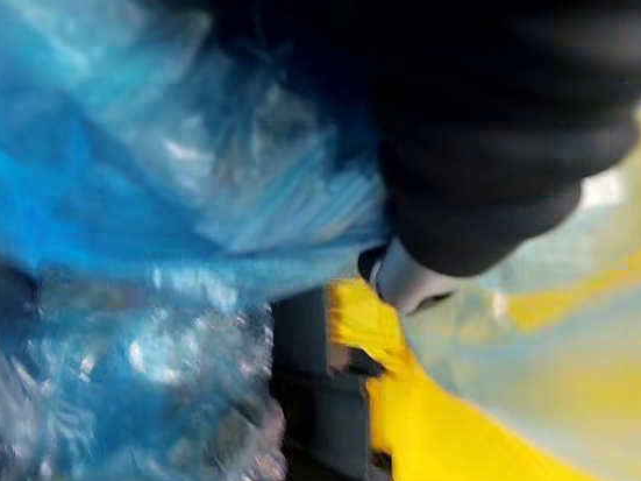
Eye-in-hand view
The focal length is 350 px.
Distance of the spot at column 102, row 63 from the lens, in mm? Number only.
86
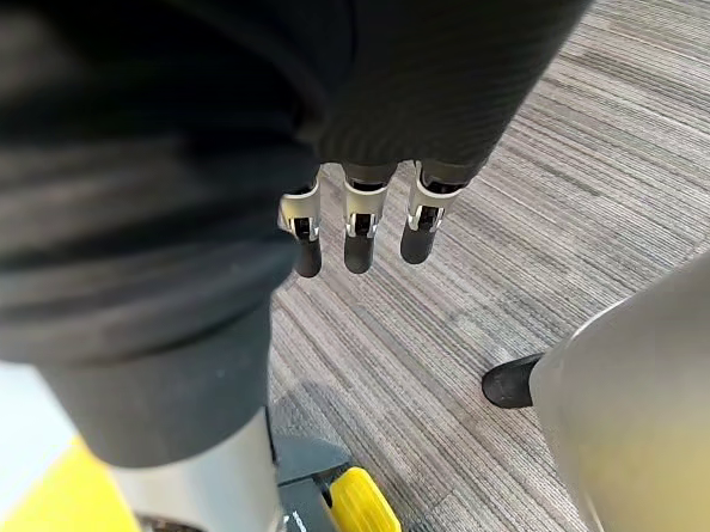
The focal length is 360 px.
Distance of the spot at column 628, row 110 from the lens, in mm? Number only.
596
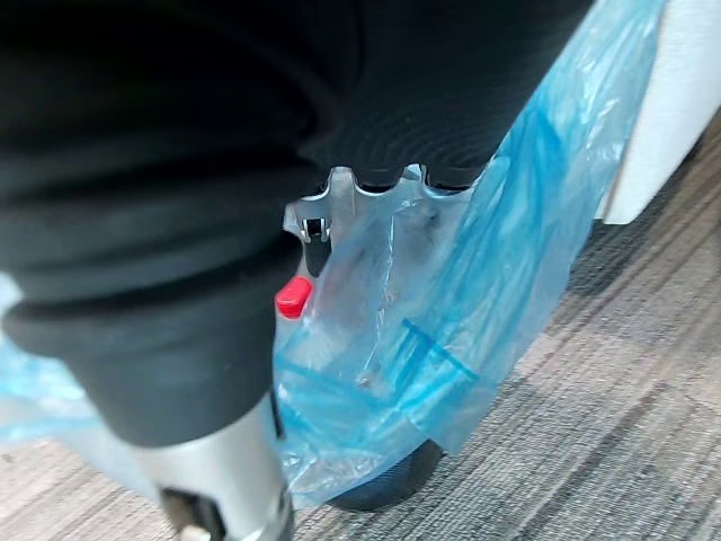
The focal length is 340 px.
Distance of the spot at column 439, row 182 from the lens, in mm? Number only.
95
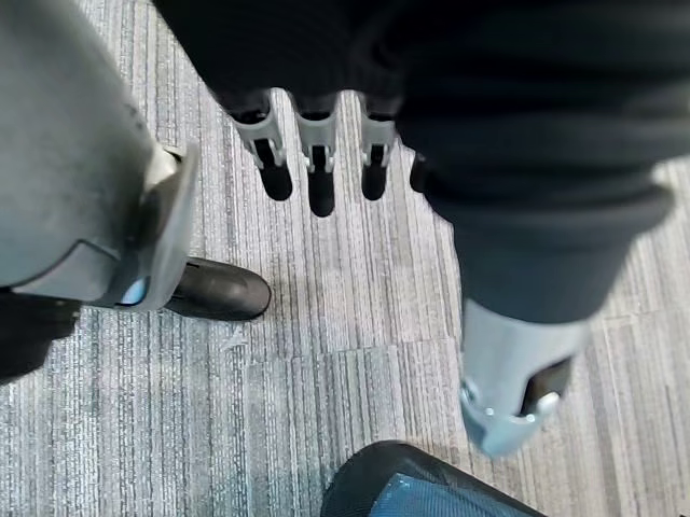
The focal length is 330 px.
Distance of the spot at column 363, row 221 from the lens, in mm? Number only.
466
